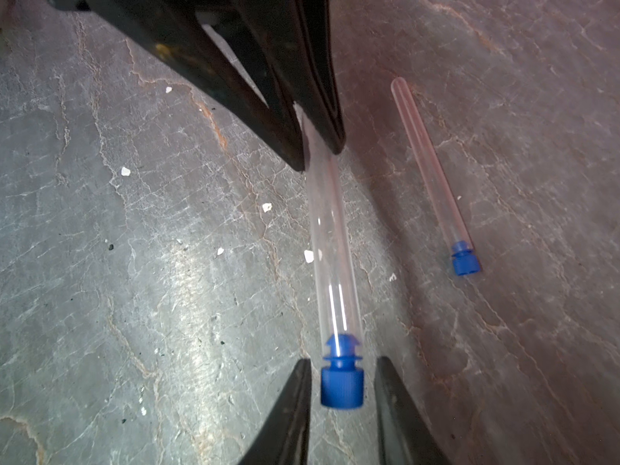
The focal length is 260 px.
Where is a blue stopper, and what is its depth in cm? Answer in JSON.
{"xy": [342, 376], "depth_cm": 8.8}
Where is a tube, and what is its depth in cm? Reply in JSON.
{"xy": [466, 265], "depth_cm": 17.1}
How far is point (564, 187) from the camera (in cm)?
20.6
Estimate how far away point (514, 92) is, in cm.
23.8
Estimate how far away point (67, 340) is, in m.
0.165
